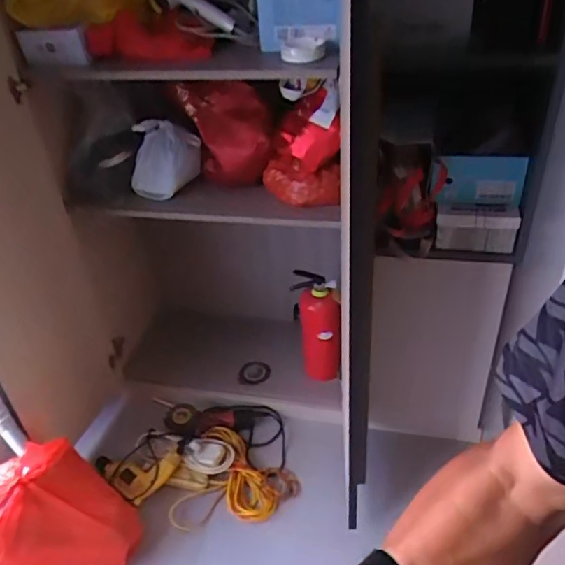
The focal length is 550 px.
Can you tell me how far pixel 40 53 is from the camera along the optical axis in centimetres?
112.2

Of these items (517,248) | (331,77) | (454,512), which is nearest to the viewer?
(454,512)

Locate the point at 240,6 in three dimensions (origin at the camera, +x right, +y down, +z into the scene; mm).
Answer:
(-87, -579, 1149)

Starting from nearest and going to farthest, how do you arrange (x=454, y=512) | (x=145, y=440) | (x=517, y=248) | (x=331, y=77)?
(x=454, y=512) < (x=331, y=77) < (x=517, y=248) < (x=145, y=440)

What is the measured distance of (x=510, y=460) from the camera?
1.305 ft

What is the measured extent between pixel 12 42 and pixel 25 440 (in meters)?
0.887

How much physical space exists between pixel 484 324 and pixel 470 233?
31.6 cm

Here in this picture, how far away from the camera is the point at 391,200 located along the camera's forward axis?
1138mm

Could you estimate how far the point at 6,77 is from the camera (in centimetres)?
113.6

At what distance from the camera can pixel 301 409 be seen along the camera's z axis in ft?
5.484

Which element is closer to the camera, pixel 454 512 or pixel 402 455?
pixel 454 512

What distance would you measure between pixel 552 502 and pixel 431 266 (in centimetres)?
92.4

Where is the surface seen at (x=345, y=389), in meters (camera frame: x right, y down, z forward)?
(0.171, 0.291, 1.484)

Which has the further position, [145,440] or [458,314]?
[145,440]

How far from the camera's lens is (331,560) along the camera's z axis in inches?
62.15

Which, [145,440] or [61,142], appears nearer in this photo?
[61,142]

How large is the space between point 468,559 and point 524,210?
0.932 metres

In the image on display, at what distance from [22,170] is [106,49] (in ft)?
1.228

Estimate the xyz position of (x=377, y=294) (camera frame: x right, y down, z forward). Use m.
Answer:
(0.231, 0.028, 1.337)

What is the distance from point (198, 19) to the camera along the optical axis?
1.108 m

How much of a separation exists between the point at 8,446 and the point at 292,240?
843 millimetres

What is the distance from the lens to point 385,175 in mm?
1200

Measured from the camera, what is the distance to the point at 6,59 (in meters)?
1.122
